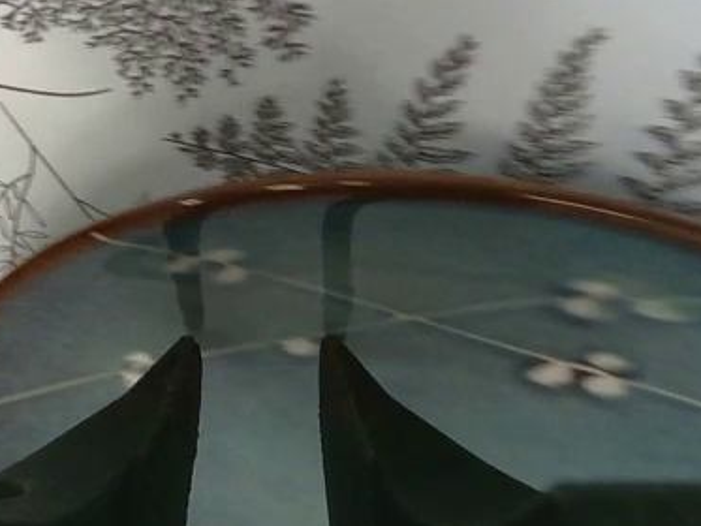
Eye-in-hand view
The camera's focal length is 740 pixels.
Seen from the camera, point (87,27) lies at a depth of 0.12 m.
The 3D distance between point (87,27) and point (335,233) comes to 0.05 m.
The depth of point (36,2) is 0.11 m.
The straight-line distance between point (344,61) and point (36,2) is 0.05 m.
